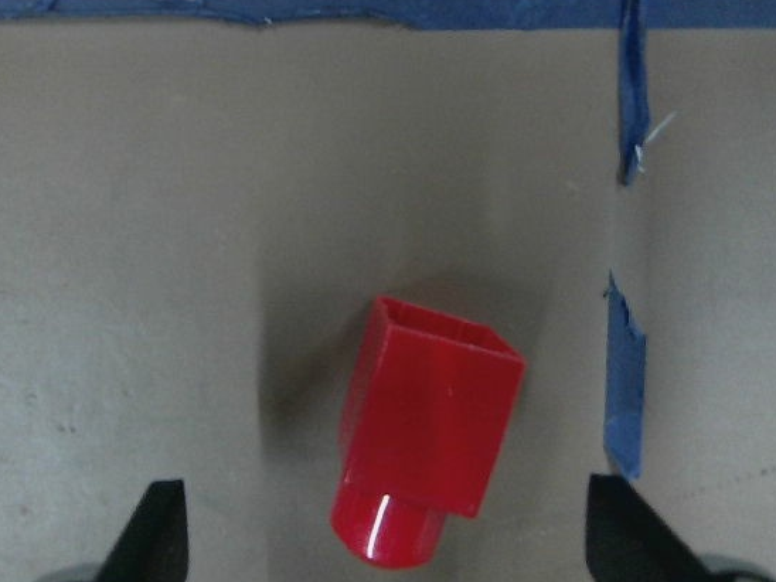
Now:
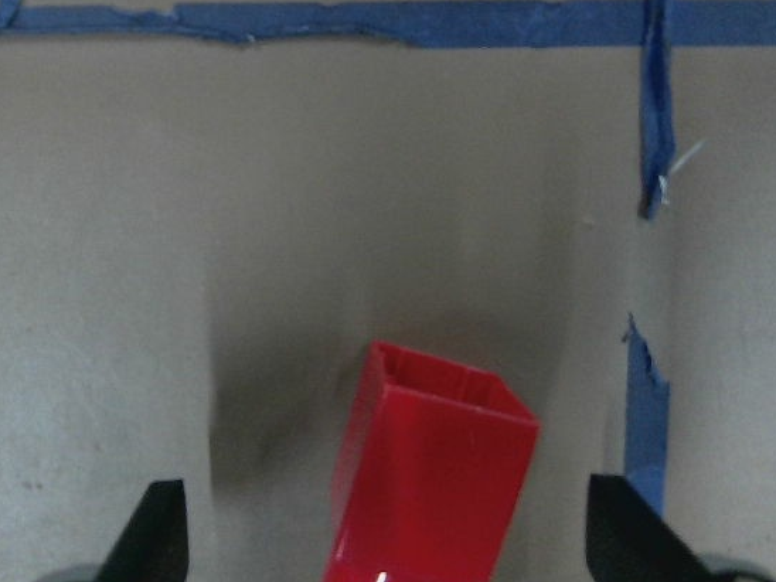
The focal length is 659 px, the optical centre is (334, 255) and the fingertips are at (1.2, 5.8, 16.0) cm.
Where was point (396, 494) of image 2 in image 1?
[398, 424]
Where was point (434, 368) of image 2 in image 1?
[432, 319]
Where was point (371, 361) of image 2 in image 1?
[376, 313]
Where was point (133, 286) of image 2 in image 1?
[160, 245]
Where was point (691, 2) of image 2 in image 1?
out of view
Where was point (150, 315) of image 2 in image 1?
[175, 271]
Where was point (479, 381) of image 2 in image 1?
[473, 331]
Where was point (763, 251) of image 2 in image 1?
[731, 216]
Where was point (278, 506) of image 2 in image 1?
[291, 448]
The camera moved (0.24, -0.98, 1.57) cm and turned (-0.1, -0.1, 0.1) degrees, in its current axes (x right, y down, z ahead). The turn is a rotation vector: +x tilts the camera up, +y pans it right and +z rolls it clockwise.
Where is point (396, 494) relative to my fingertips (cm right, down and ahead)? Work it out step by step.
Same point in image 1: (398, 424)
Lens distortion: small
With the camera's turn undone = (398, 424) rotated by (0.1, 0.1, -0.1) degrees = (399, 423)
Disparity in y = 423 - 494 = -71 px
Pixels from centre = 423 - 255 = 168 px
Depth = (focal length * move down - pixels from centre * move ahead) / disparity = (659 * (-0.98) - 168 * 1.57) / (-71) = (-645.82 - 263.76) / (-71) = -909.58 / (-71) = 12.8 cm
Right of the camera = (x - centre x) * depth / focal length = (396 - 334) * 12.8 / 659 = 1.2 cm
Down from the camera = (y - centre y) * depth / focal length = (494 - 255) * 12.8 / 659 = 4.6 cm
Offset = (right, down, depth) - fingertips = (1.2, 4.6, 12.8) - (1.2, 5.8, 16.0) = (0.0, -1.2, -3.2) cm
Would the fingertips close on that exact spot? maybe
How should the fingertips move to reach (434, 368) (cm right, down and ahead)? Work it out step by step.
Same point in image 1: (432, 319)
Lens distortion: small
With the camera's turn undone = (432, 319) rotated by (0.1, 0.1, -0.1) degrees = (433, 318)
Disparity in y = 318 - 368 = -50 px
Pixels from centre = 318 - 255 = 63 px
Depth = (focal length * move down - pixels from centre * move ahead) / disparity = (659 * (-0.98) - 63 * 1.57) / (-50) = (-645.82 - 98.91) / (-50) = -744.73 / (-50) = 14.9 cm
Right of the camera = (x - centre x) * depth / focal length = (434 - 334) * 14.9 / 659 = 2.3 cm
Down from the camera = (y - centre y) * depth / focal length = (368 - 255) * 14.9 / 659 = 2.6 cm
Offset = (right, down, depth) - fingertips = (2.3, 2.6, 14.9) - (1.2, 5.8, 16.0) = (1.1, -3.2, -1.1) cm
Would the fingertips close on that exact spot? no
